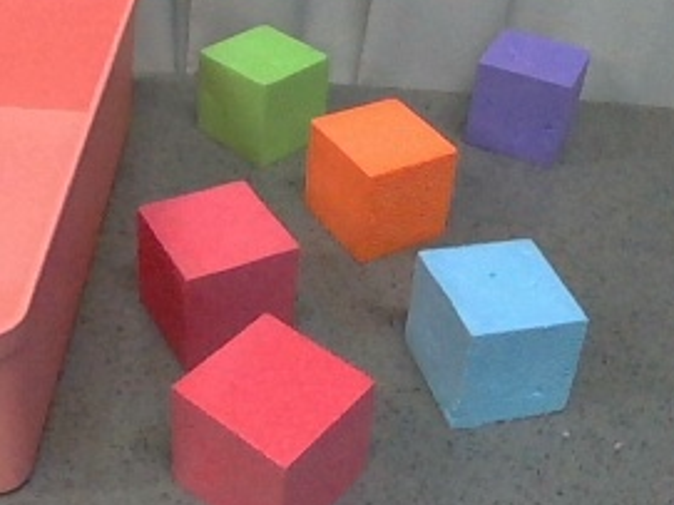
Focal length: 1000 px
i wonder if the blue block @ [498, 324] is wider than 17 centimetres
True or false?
false
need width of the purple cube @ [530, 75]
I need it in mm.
Approximately 64 millimetres.
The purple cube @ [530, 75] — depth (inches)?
Close to 24.7 inches.
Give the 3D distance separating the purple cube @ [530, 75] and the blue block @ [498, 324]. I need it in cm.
Roughly 24.0 centimetres in a straight line.
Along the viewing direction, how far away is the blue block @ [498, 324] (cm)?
It's roughly 43.6 centimetres from the lens.
